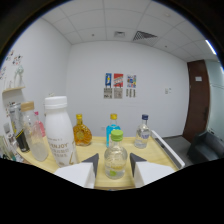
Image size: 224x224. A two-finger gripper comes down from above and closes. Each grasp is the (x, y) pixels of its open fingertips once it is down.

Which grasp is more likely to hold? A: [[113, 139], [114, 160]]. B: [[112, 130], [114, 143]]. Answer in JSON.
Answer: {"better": "A", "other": "misses"}

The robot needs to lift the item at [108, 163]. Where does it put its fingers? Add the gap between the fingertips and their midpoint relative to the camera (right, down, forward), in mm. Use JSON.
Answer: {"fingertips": [[102, 148], [129, 149]], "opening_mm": 44, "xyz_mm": [6, 57, 128]}

